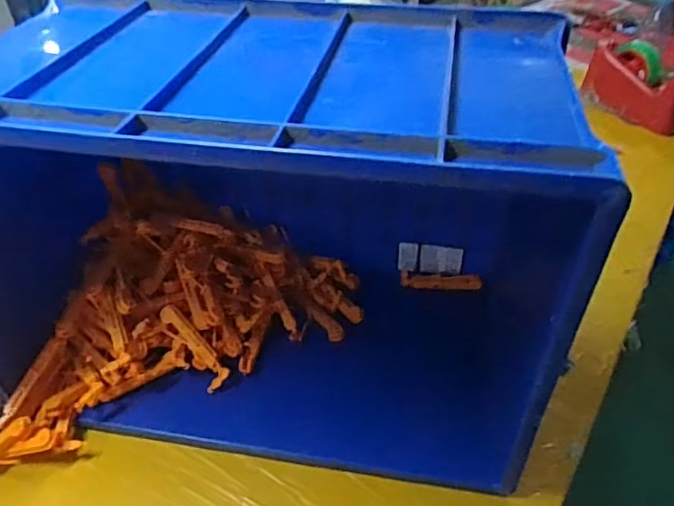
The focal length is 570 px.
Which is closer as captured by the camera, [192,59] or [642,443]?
[192,59]

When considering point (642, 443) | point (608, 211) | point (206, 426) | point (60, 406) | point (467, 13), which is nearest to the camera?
point (608, 211)

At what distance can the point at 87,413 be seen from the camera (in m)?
0.592

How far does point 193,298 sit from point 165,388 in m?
0.102

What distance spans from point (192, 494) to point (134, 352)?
155mm

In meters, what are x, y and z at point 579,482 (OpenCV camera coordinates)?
(0.516, 0.487, 1.202)

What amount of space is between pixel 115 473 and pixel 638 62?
1.056 m

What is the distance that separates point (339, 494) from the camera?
1.758ft

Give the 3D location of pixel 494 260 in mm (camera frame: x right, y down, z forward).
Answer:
(193, 9, 697)

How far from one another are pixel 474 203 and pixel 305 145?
0.377 meters

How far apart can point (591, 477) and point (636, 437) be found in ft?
0.592

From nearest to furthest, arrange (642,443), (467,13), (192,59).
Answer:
(192,59), (467,13), (642,443)

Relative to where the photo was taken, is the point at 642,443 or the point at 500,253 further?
the point at 642,443

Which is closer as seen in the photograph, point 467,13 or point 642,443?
point 467,13

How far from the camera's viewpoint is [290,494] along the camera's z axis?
21.25 inches

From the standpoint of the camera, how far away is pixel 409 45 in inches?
19.51

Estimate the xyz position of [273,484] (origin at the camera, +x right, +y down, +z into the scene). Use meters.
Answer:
(-0.061, 0.222, 0.547)

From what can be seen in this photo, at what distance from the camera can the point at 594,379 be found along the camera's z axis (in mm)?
624

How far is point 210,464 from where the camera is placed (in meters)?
0.564

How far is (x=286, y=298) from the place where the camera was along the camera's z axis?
681mm

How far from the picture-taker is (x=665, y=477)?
1.007 m

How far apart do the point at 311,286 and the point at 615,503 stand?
0.875m

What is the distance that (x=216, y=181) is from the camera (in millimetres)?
706
